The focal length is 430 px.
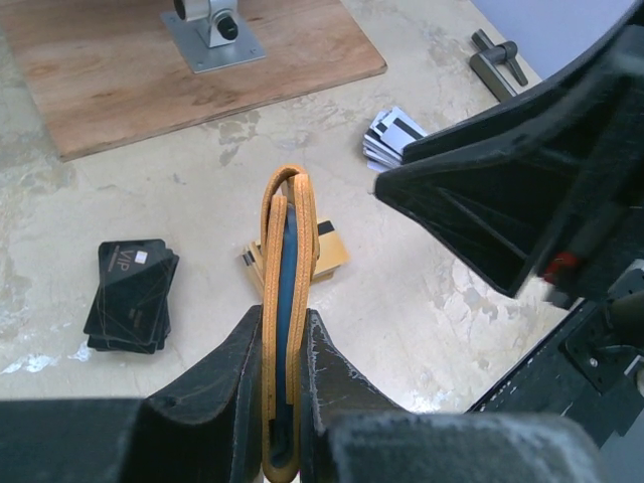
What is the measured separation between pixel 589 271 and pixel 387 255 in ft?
1.15

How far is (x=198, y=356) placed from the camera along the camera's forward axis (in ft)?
1.28

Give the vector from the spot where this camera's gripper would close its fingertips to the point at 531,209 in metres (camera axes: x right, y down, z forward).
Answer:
(0.089, -0.037, 0.013)

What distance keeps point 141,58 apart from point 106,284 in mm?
283

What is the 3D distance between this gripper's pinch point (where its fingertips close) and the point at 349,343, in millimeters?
307

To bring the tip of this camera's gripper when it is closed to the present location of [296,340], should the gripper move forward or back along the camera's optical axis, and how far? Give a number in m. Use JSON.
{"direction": "back", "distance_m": 0.042}

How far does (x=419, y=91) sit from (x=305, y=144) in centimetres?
21.5

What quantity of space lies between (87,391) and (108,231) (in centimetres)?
14.8

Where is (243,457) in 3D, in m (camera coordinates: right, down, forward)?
(-0.012, 0.032, 0.063)

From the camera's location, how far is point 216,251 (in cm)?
43.9

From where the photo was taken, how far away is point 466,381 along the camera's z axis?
463 millimetres

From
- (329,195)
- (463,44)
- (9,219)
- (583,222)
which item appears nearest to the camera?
(583,222)

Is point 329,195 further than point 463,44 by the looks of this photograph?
No

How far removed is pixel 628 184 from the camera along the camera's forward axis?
12.5cm

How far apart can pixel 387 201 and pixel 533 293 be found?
414 mm

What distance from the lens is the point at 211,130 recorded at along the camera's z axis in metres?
0.50

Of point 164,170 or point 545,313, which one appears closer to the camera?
point 164,170

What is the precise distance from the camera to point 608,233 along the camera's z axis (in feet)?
0.45

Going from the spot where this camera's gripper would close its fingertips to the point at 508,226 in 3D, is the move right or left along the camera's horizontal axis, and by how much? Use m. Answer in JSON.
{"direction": "right", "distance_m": 0.085}

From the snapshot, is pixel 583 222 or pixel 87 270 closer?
pixel 583 222

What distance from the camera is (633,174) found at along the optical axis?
121 mm

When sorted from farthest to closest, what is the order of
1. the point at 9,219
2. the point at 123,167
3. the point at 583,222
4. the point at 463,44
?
the point at 463,44 → the point at 123,167 → the point at 9,219 → the point at 583,222

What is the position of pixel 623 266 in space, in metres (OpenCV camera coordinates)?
(0.095, 0.008, 0.138)

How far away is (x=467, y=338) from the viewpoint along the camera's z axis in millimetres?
486

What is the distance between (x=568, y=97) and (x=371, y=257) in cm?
36.3

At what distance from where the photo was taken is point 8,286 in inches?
14.44

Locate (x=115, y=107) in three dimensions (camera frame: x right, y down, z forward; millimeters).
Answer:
(-223, -145, 458)
